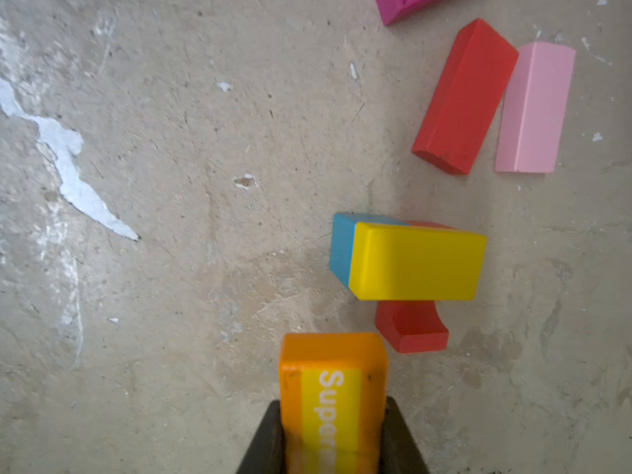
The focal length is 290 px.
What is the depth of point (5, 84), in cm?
10.7
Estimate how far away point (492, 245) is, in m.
0.188
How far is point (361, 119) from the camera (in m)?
0.145
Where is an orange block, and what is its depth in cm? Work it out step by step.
Location: (334, 368)
Edges: (282, 423), (381, 423)
Size in the image = 381 - 282 = 99 px
Real size ~ 2.7 cm
Depth = focal length * real size / size in the image = 290 * 2.7 / 99 = 7.9 cm
